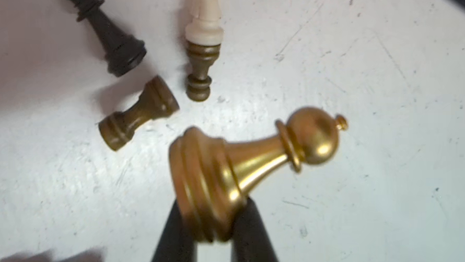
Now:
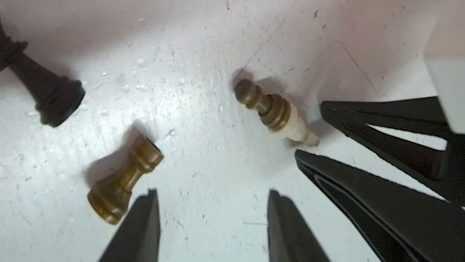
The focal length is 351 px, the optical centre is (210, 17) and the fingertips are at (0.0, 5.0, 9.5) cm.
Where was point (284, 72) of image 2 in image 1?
[322, 54]
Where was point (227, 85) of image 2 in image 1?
[271, 59]
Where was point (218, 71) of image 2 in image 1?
[263, 44]
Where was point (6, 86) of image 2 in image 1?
[83, 33]
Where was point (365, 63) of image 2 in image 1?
[397, 54]
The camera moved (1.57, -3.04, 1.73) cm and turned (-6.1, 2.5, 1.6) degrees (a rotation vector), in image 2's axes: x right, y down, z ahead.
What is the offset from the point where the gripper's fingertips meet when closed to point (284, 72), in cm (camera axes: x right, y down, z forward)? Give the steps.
Match in image 1: (322, 54)
Lens distortion: small
Corrected for the turn = (322, 54) rotated by (6.1, -2.5, -1.6) degrees = (305, 13)
Disparity in y = 13 - 72 = -59 px
Pixels from centre = 13 - 17 = -4 px
Depth = (focal length · move down - pixels from centre · move ahead) / disparity = (351 · (-3.04) - (-4) · 1.73) / (-59) = (-1067.04 - (-6.92)) / (-59) = -1060.12 / (-59) = 18.0 cm
Right of the camera = (x - centre x) · depth / focal length = (284 - 210) · 18.0 / 351 = 3.8 cm
Down from the camera = (y - centre y) · depth / focal length = (72 - 17) · 18.0 / 351 = 2.8 cm
From the fingertips = (right, down, depth) - fingertips = (3.8, 2.8, 18.0) - (0.0, 5.0, 9.5) = (3.8, -2.2, 8.5) cm
Between the fingers? no
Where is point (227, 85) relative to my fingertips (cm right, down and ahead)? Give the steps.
Match in image 1: (271, 59)
Lens distortion: small
Corrected for the turn = (271, 59) rotated by (6.1, -2.5, -1.6) degrees = (256, 20)
Disparity in y = 20 - 85 = -65 px
Pixels from centre = 20 - 17 = 3 px
Depth = (focal length · move down - pixels from centre · move ahead) / disparity = (351 · (-3.04) - 3 · 1.73) / (-65) = (-1067.04 - 5.19) / (-65) = -1072.23 / (-65) = 16.5 cm
Right of the camera ≈ 0.8 cm
Down from the camera ≈ 3.0 cm
From the fingertips = (right, down, depth) - fingertips = (0.8, 3.0, 16.5) - (0.0, 5.0, 9.5) = (0.8, -2.0, 7.0) cm
Between the fingers? no
